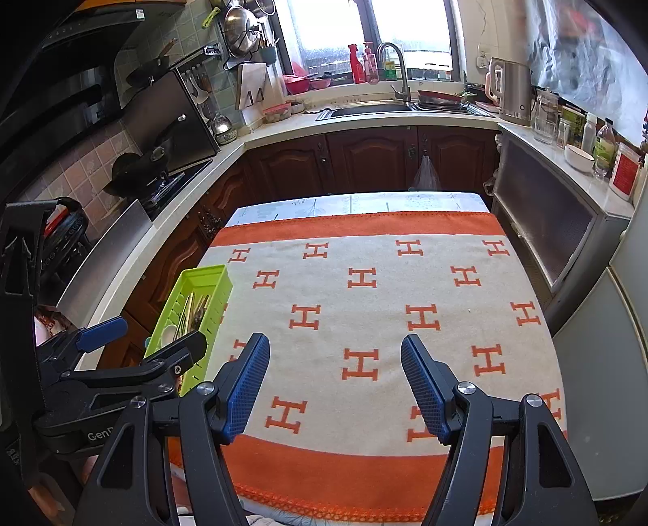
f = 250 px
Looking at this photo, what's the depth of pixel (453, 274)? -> 0.382 m
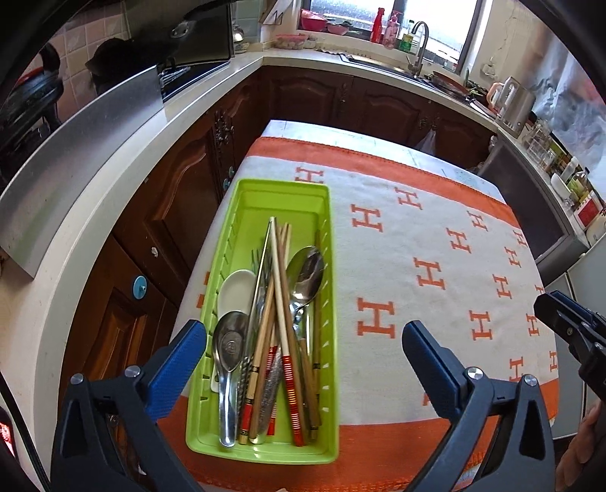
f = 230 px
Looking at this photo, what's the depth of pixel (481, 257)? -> 0.322 m
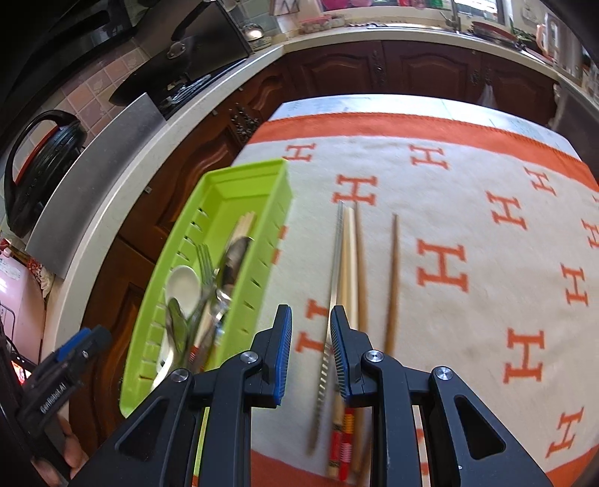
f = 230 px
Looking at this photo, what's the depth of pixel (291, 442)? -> 0.136 m
